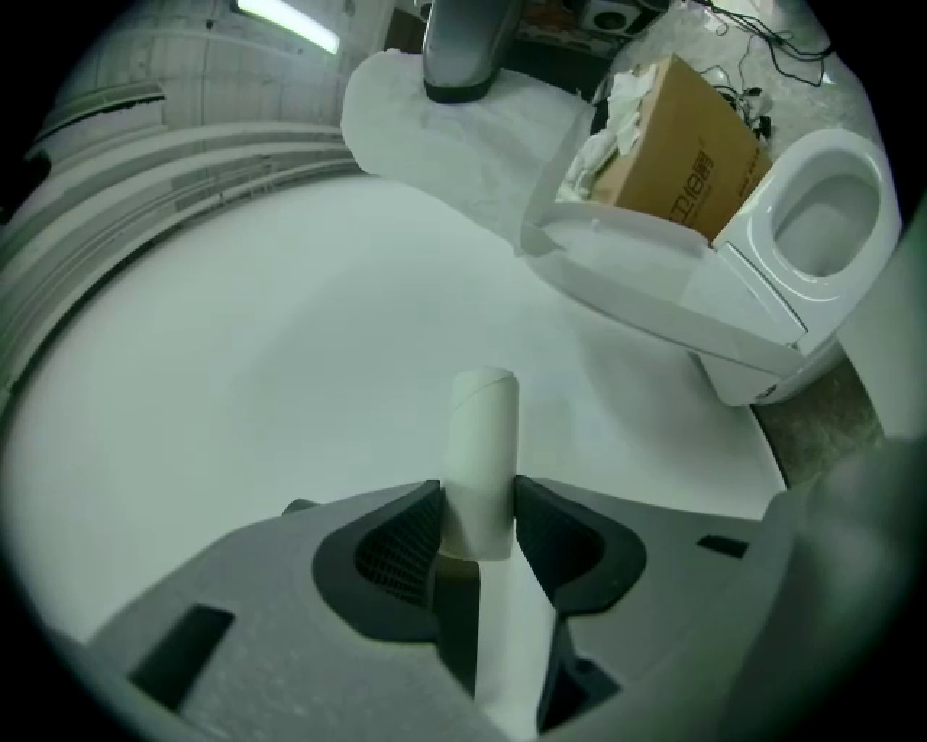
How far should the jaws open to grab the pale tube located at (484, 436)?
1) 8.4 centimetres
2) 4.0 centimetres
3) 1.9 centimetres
2
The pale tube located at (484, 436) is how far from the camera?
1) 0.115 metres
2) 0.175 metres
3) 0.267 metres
1
